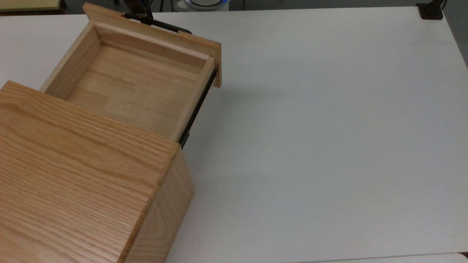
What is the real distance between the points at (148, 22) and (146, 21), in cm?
0.6
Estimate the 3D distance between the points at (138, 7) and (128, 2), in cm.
2.4
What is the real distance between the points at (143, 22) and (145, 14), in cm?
2.1
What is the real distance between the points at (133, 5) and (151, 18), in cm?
9.2
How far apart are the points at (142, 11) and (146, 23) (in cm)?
4.5
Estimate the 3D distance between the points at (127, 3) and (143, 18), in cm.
7.1
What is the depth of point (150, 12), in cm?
71.6
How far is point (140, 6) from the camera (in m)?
0.639
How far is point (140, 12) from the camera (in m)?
0.663
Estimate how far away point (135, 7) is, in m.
0.642
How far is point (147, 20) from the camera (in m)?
0.698
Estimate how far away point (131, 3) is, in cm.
62.5
